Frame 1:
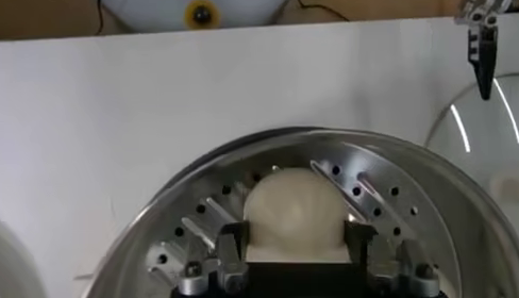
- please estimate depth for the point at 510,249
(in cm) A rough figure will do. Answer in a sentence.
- Measured from the camera, the point at 510,249 is 22 centimeters away.
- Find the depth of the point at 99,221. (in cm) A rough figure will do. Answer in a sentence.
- Looking through the camera, the point at 99,221 is about 39 centimeters away.
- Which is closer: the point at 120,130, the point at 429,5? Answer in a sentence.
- Of the point at 120,130 and the point at 429,5, the one in front from the camera's view is the point at 120,130.
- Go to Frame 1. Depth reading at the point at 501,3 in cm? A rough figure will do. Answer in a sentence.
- Measured from the camera, the point at 501,3 is 25 centimeters away.
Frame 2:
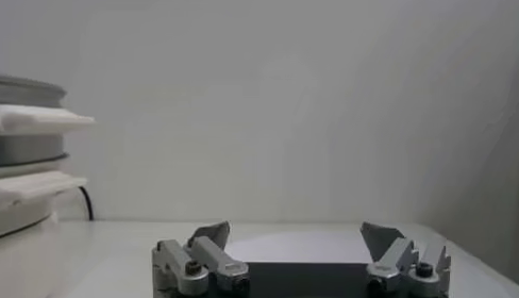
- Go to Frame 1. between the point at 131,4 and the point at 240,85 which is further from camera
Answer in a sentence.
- When the point at 131,4 and the point at 240,85 are compared by camera distance, the farther is the point at 131,4.
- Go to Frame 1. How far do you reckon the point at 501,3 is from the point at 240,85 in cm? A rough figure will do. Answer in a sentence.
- The point at 240,85 lies at a distance from the point at 501,3 of about 26 centimeters.
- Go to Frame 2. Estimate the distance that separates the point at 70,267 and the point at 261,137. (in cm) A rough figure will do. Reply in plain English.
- Straight-line distance, the point at 70,267 to the point at 261,137: 37 centimeters.
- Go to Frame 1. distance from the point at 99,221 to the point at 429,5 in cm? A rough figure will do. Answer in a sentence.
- Between the point at 99,221 and the point at 429,5, the distance is 122 centimeters.
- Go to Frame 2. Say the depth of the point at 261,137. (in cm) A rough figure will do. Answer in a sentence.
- From where the picture was taken, the point at 261,137 is about 67 centimeters away.
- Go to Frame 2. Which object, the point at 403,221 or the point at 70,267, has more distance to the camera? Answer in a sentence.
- Of the point at 403,221 and the point at 70,267, the one sitting further away is the point at 403,221.
